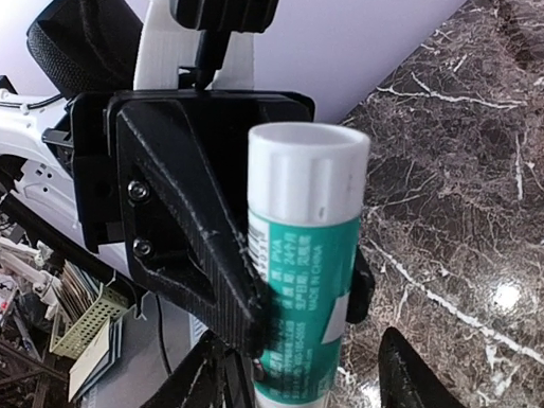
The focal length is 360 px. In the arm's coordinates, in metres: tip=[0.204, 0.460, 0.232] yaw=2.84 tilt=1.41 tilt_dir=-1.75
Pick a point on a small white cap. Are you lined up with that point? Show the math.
Small white cap: pixel (306, 165)
Where the gripper would land if it went straight down: (301, 345)
Gap right in the picture ≈ 0.038 m
Gap up in the picture ≈ 0.003 m
Picture right, in the arm's axes = (cos(yaw), sin(yaw)) = (cos(2.84), sin(2.84)) = (-0.955, 0.297)
Picture up, in the arm's axes = (-sin(yaw), cos(yaw)) = (-0.297, -0.955)
Move = gap right · picture right + gap up · picture up = 0.038 · (-0.955, 0.297) + 0.003 · (-0.297, -0.955) = (-0.037, 0.008) m
New position = tip + move = (0.204, 0.460) + (-0.037, 0.008) = (0.167, 0.468) m
Length of the move = √((-0.037)² + 0.008²) = 0.038 m
Lined up (within 0.02 m)? 0.038 ≥ 0.02, so no
